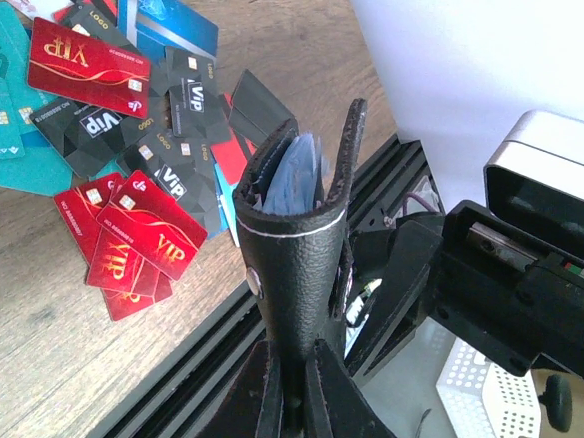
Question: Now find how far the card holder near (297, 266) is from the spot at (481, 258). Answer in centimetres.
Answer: 14.4

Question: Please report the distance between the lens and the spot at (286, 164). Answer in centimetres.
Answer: 8.5

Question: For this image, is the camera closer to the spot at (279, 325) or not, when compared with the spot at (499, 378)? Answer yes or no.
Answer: yes

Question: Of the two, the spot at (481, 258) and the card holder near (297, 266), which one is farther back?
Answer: spot at (481, 258)

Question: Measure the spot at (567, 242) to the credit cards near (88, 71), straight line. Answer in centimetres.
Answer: 32.5

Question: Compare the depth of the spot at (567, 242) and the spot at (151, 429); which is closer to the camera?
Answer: spot at (567, 242)

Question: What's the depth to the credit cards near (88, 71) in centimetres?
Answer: 29.9

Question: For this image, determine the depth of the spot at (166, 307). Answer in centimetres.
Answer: 33.0

